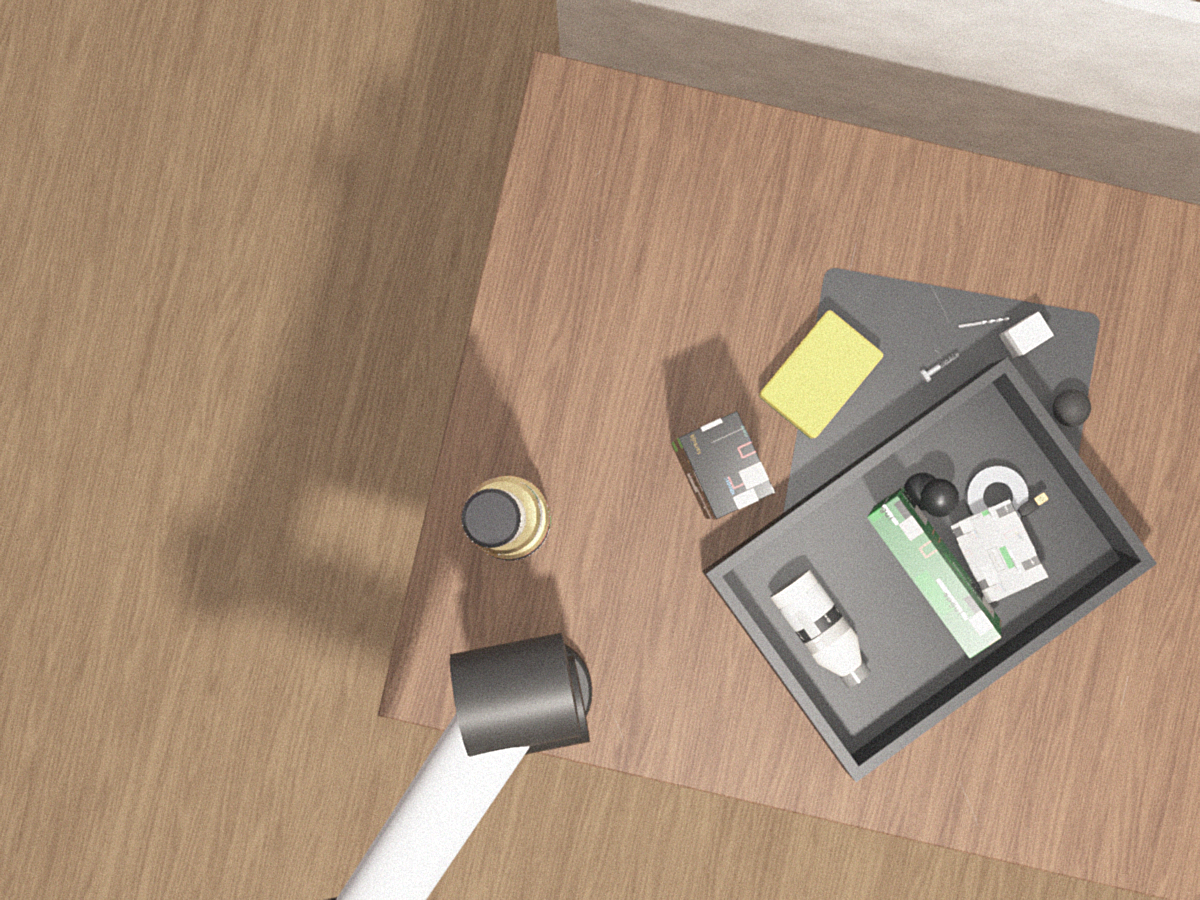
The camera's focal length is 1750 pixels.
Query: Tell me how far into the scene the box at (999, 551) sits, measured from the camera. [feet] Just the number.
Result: 5.9
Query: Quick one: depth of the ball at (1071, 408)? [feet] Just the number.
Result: 6.0
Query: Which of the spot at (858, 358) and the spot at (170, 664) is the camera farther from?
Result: spot at (170, 664)
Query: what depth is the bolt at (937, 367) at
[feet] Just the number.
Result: 6.1
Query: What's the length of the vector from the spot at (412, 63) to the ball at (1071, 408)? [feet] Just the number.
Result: 4.3
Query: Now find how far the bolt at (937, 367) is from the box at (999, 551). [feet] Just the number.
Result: 0.7
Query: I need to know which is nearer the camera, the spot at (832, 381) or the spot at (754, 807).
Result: spot at (832, 381)
